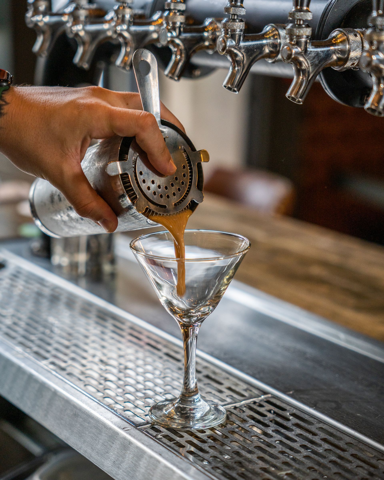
- Width of the metal cocktail shaker tin @ [127, 174] greater than 6 cm? Reply YES or NO.
= YES
- the depth at the martini glass, in cm? Just the number.
= 76.5
- Work out how long the glass stem is. Use cm. Just the number.
= 6.9
- Measure the glass rim for me, longest side. Use cm. Just the number.
= 9.9
- Please tell me how long the martini glass is. Use cm. Just the number.
= 16.7
- Need depth of the glass rim from the camera. Use cm. Just the number.
= 73.1
